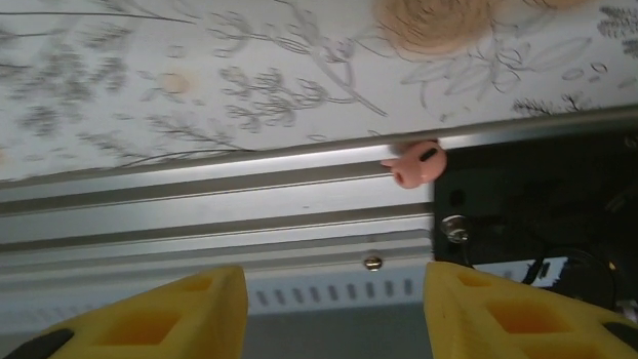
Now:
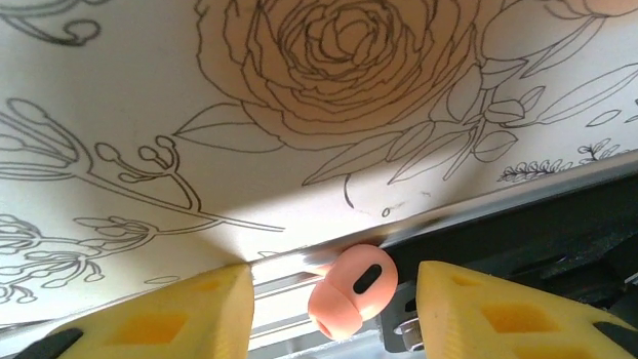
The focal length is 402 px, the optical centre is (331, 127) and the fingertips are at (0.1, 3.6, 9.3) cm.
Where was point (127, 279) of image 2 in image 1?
[302, 131]
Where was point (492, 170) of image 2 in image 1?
[506, 100]
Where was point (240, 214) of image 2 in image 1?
[368, 97]
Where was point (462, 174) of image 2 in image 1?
[488, 99]
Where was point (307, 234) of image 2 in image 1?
[397, 124]
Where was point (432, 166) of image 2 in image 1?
[470, 87]
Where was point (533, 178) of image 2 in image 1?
[536, 116]
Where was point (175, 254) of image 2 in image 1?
[330, 119]
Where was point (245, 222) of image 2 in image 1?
[369, 103]
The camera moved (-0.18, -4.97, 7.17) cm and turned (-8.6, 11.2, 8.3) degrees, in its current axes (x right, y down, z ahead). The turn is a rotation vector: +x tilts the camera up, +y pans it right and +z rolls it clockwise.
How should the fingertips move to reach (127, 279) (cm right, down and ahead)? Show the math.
Same point in image 1: (302, 131)
Lens distortion: small
Without the rotation = (302, 131) rotated by (8.6, -11.2, -8.3) degrees = (217, 80)
Shift in y = 80 − 279 = -199 px
Pixels from centre = 80 − 127 = -47 px
Depth = (focal length × move down − pixels from centre × move ahead) ÷ shift = (402 × (-4.97) − (-47) × 7.17) ÷ (-199) = (-1997.94 − (-336.99)) ÷ (-199) = -1660.95 ÷ (-199) = 8.3 cm
Right of the camera = (x − centre x) × depth ÷ focal length = (127 − 331) × 8.3 ÷ 402 = -4.2 cm
Down from the camera = (y − centre y) × depth ÷ focal length = (279 − 127) × 8.3 ÷ 402 = 3.1 cm
From the fingertips = (right, down, depth) − fingertips = (-4.2, 3.1, 8.3) − (0.1, 3.6, 9.3) = (-4.3, -0.5, -1.0) cm
Between the fingers? maybe
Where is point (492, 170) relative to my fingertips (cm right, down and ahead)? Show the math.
Same point in image 1: (506, 100)
Lens distortion: small
Without the rotation = (506, 100) rotated by (8.6, -11.2, -8.3) degrees = (412, 23)
Shift in y = 23 − 170 = -147 px
Pixels from centre = 23 − 127 = -104 px
Depth = (focal length × move down − pixels from centre × move ahead) ÷ shift = (402 × (-4.97) − (-104) × 7.17) ÷ (-147) = (-1997.94 − (-745.68)) ÷ (-147) = -1252.26 ÷ (-147) = 8.5 cm
Right of the camera = (x − centre x) × depth ÷ focal length = (492 − 331) × 8.5 ÷ 402 = 3.4 cm
Down from the camera = (y − centre y) × depth ÷ focal length = (170 − 127) × 8.5 ÷ 402 = 0.9 cm
From the fingertips = (right, down, depth) − fingertips = (3.4, 0.9, 8.5) − (0.1, 3.6, 9.3) = (3.3, -2.7, -0.8) cm
Between the fingers? no
